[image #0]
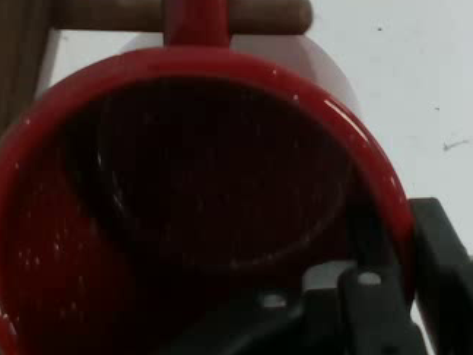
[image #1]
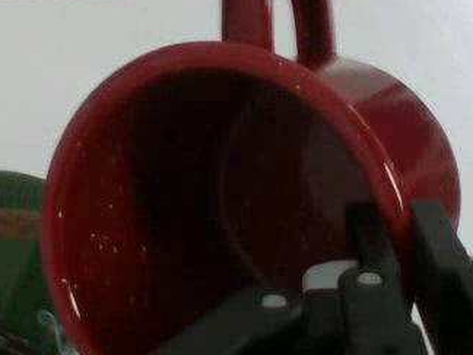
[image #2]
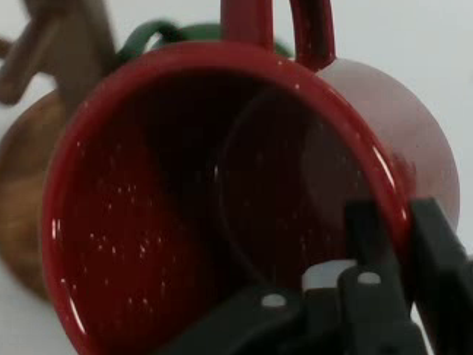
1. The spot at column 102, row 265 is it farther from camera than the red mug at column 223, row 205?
no
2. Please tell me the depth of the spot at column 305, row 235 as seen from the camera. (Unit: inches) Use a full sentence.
The scene depth at the spot at column 305, row 235 is 10.5 inches.
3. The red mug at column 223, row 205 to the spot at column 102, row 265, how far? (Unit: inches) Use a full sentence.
From the red mug at column 223, row 205 to the spot at column 102, row 265 it is 2.0 inches.
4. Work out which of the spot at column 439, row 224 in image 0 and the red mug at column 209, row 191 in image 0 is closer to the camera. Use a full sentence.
Of the two, the spot at column 439, row 224 in image 0 and the red mug at column 209, row 191 in image 0, the one nearest the camera is the spot at column 439, row 224 in image 0.
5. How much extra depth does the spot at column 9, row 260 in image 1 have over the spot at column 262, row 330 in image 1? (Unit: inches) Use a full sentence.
From the camera, the spot at column 9, row 260 in image 1 is more distant than the spot at column 262, row 330 in image 1 by 7.2 inches.
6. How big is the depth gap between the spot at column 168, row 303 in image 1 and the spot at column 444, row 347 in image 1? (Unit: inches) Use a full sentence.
The spot at column 168, row 303 in image 1 is farther from the camera than the spot at column 444, row 347 in image 1 by 3.4 inches.
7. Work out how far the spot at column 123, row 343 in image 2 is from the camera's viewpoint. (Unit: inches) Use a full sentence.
The distance from the camera to the spot at column 123, row 343 in image 2 comes out to 9.0 inches.
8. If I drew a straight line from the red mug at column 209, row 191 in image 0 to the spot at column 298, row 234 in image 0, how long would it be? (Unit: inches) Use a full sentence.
The 3D distance between the red mug at column 209, row 191 in image 0 and the spot at column 298, row 234 in image 0 comes to 1.1 inches.
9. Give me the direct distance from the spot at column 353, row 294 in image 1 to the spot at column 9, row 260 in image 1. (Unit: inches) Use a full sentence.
The distance of the spot at column 353, row 294 in image 1 from the spot at column 9, row 260 in image 1 is about 8.0 inches.
